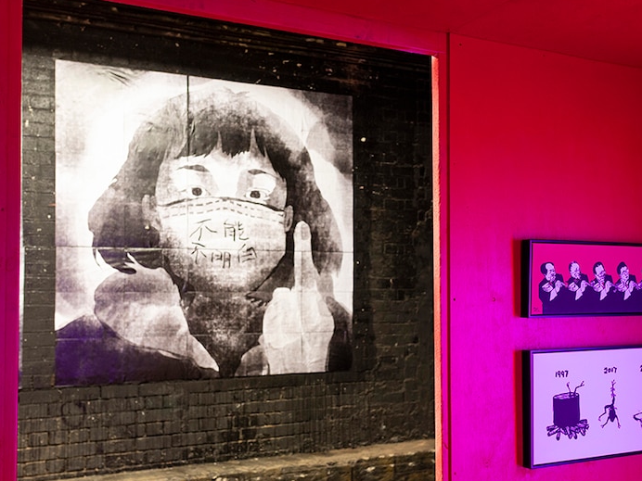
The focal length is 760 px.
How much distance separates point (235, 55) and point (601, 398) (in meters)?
3.28

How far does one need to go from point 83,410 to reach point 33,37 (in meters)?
2.36

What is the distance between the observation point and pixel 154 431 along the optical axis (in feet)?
16.4

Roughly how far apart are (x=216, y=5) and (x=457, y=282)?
1650 mm

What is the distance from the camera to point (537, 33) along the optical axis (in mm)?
3620

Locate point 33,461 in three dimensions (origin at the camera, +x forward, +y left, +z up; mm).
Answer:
(4708, 1768, -1360)

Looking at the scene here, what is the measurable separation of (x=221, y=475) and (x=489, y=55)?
3093mm

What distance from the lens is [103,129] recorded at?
16.2 ft

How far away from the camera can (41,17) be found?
481cm

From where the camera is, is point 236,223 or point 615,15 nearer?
point 615,15

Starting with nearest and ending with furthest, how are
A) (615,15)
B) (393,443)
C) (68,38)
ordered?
1. (615,15)
2. (68,38)
3. (393,443)

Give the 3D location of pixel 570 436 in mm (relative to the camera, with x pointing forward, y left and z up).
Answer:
(3765, -1238, -977)

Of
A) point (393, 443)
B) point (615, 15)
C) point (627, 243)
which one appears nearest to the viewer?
point (615, 15)

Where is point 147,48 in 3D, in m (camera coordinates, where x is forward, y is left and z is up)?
(5.09, 1.16, 1.28)

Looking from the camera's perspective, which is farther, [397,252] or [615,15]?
[397,252]

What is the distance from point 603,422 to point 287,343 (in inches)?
90.5

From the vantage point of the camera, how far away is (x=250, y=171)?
535 cm

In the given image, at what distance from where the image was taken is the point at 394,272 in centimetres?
584

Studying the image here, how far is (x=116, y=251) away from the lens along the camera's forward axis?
491 centimetres

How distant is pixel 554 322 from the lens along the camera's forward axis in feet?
12.5

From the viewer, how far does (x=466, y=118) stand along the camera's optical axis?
3.64 meters

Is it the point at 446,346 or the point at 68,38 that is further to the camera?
the point at 68,38

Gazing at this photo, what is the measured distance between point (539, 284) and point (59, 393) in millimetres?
2990
